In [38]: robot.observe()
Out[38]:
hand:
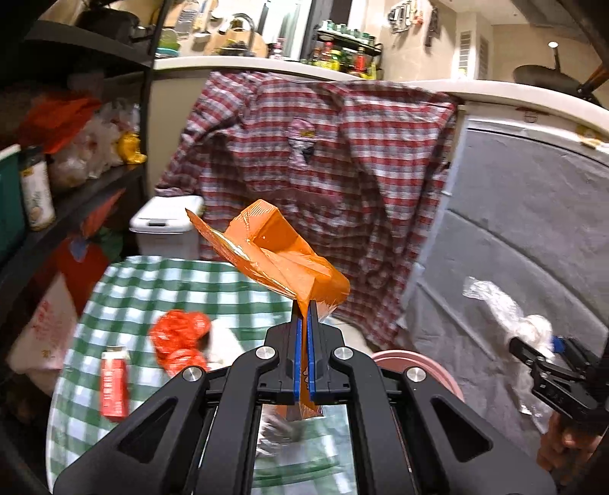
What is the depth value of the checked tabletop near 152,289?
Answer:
38.2 cm
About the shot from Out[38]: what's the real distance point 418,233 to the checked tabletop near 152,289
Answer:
62.2 cm
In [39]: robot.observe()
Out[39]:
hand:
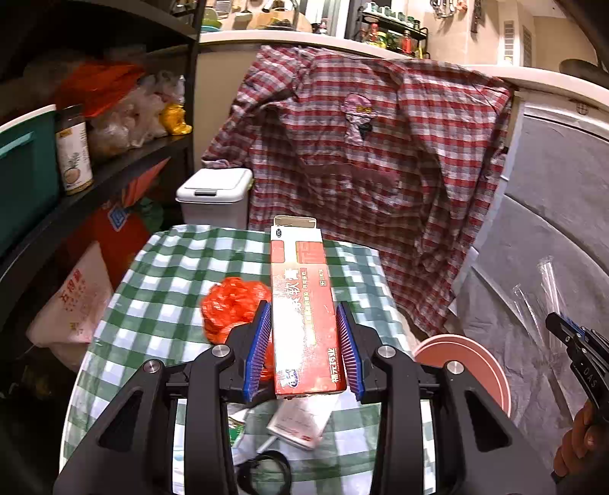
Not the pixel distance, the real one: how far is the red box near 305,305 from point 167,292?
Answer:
30.2 cm
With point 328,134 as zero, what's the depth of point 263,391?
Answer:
-43.0 cm
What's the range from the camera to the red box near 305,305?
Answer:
12.0 cm
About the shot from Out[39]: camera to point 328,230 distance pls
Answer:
82.4 cm
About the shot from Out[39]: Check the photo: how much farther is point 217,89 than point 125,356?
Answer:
37.4 cm
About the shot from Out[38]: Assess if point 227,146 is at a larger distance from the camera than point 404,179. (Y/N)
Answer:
Y
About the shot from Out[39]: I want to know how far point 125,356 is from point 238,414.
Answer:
17.4 cm
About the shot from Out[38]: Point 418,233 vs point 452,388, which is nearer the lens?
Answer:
Point 452,388
